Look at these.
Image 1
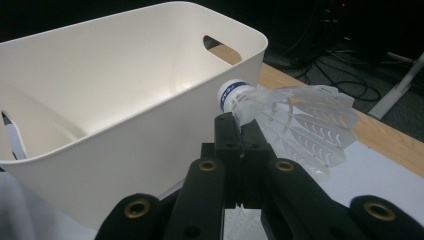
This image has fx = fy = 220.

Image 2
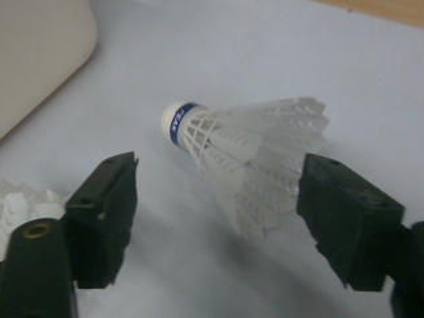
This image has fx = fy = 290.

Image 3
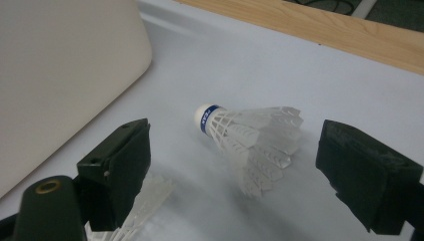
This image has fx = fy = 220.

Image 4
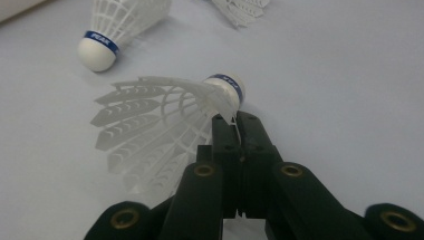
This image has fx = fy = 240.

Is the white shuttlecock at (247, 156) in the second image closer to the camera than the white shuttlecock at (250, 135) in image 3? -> Yes
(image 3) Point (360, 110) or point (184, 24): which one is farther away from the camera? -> Point (184, 24)
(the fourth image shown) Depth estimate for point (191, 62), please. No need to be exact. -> 20 cm
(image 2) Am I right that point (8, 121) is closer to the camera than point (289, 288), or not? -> No
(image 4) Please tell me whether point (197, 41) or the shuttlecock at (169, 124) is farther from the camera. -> Point (197, 41)
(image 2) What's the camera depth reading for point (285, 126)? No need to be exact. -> 11 cm
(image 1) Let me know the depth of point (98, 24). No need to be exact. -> 27 cm
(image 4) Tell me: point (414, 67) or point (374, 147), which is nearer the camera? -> Point (374, 147)
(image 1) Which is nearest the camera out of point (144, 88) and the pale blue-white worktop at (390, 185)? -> The pale blue-white worktop at (390, 185)
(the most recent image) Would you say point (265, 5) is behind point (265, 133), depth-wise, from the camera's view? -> Yes
